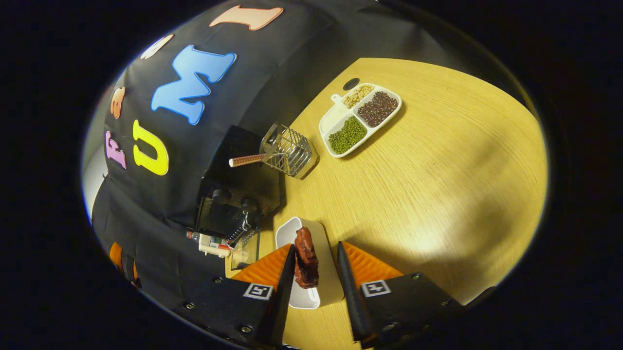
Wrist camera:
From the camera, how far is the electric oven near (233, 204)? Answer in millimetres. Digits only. 302
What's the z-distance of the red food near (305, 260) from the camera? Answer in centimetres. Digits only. 11.7
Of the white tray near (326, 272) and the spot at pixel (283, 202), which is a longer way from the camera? spot at pixel (283, 202)
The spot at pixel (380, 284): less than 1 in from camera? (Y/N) N.
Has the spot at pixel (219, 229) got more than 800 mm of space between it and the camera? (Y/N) N.
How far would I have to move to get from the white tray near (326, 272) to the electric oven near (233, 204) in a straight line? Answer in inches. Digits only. 9.7
